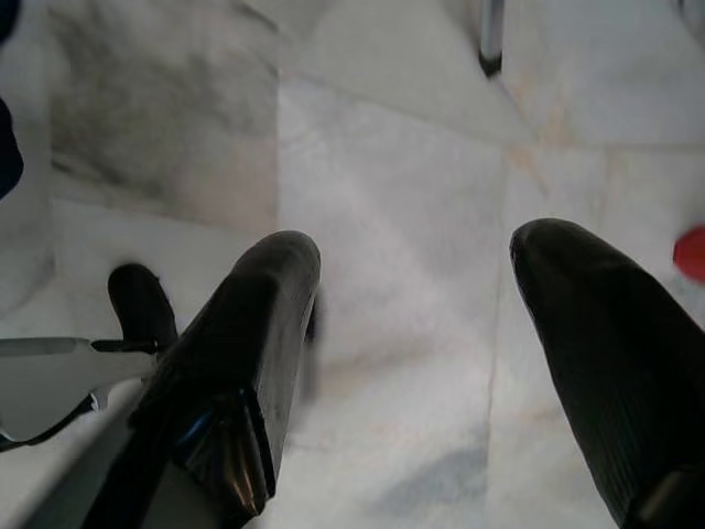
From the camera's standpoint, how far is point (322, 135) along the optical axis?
590 mm

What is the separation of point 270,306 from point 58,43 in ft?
2.223

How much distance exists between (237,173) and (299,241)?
20.91 inches

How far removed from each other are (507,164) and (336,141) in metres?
0.235

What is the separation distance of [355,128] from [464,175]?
0.161 metres

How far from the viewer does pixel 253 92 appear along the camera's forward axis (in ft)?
1.900

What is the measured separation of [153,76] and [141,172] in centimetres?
12.4

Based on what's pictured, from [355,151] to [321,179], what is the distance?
58 mm

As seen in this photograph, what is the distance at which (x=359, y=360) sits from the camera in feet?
2.071

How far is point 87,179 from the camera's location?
582 mm

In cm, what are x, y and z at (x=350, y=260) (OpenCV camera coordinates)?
(-0.4, 0.2, 61.3)

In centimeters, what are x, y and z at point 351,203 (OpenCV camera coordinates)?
(-0.2, -7.5, 60.4)

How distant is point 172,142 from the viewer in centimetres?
58.2

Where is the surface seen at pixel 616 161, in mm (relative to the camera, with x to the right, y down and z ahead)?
(365, -136, 618)

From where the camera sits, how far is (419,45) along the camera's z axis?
58.1cm

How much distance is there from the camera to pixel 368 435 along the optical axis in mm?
648

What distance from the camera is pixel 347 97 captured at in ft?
1.921

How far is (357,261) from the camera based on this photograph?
0.614 metres
